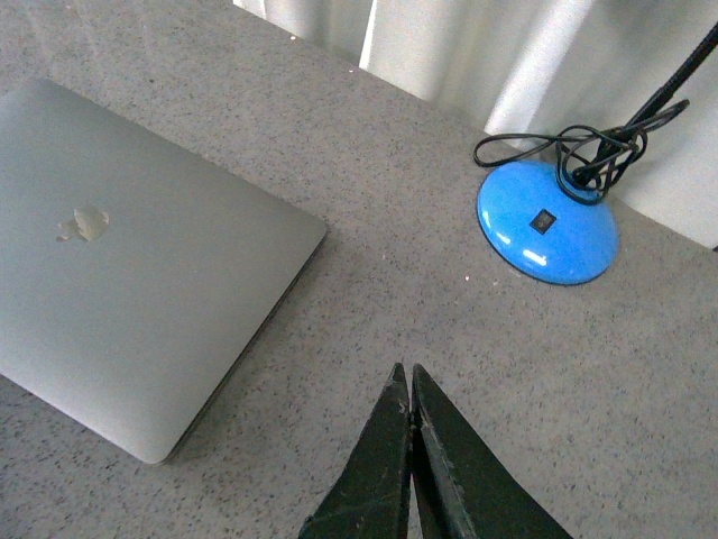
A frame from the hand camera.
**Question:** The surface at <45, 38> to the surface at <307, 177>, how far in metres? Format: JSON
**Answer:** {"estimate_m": 0.302}

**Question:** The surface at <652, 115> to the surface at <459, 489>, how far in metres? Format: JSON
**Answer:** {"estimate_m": 0.382}

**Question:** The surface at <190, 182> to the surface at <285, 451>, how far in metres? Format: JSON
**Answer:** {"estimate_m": 0.226}

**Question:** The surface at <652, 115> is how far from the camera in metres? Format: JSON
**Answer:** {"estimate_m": 0.341}

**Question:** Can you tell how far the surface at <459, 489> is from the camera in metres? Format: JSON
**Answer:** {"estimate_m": 0.063}

